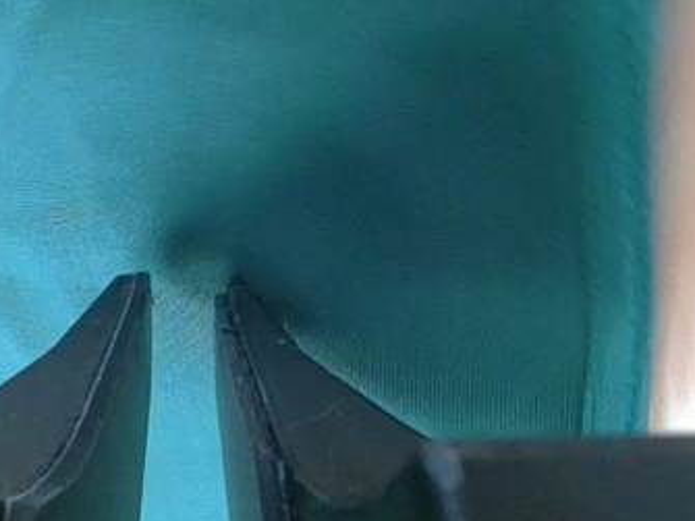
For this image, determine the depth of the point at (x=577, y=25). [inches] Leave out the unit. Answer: 4
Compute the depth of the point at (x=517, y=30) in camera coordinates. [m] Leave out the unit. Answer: 0.11
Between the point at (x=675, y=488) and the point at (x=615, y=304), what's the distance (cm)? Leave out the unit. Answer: 10
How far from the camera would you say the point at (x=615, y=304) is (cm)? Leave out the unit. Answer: 13
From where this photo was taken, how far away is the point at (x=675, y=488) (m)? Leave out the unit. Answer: 0.04
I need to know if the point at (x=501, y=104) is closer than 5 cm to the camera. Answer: no
